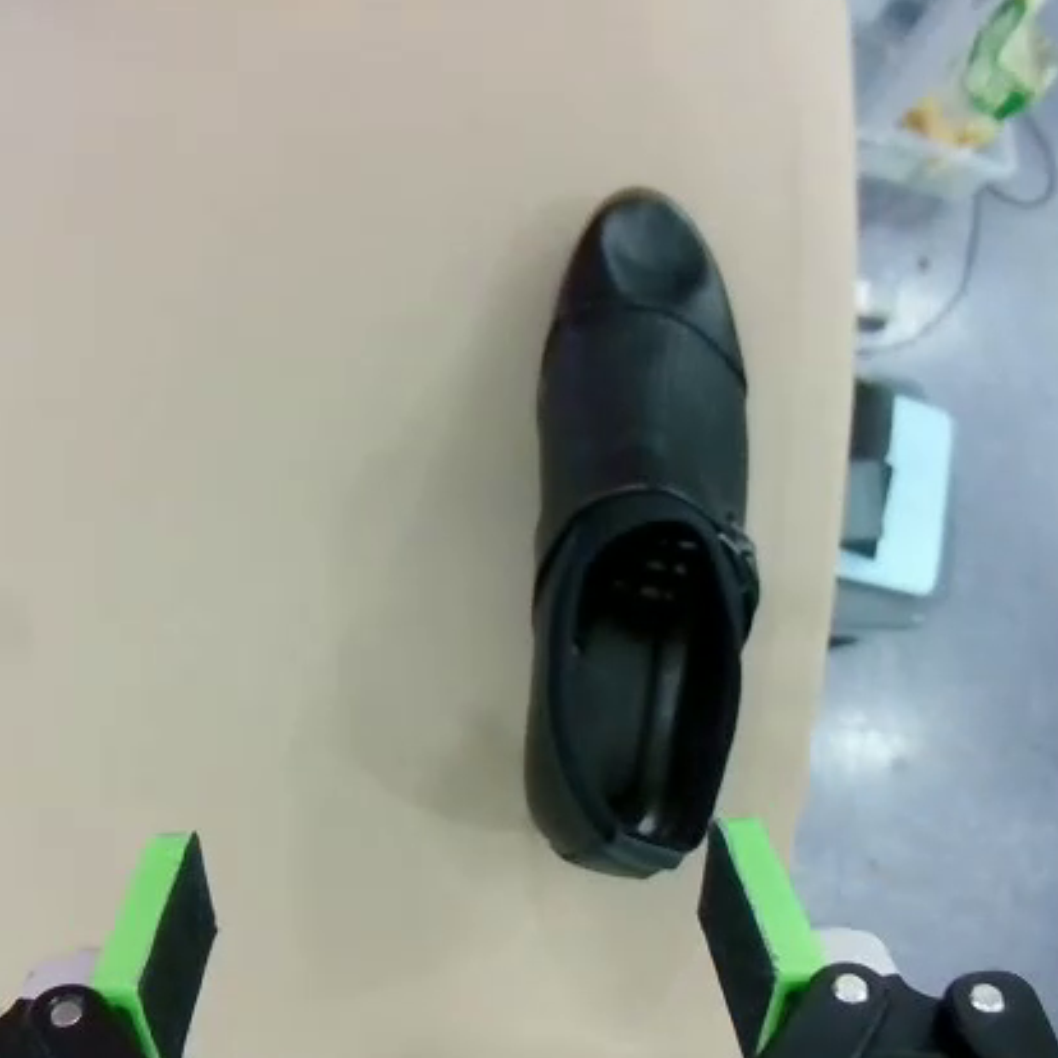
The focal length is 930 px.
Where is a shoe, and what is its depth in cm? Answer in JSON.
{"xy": [647, 601], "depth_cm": 32.1}
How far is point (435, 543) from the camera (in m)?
0.384
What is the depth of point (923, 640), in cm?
131.7
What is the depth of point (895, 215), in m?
1.372
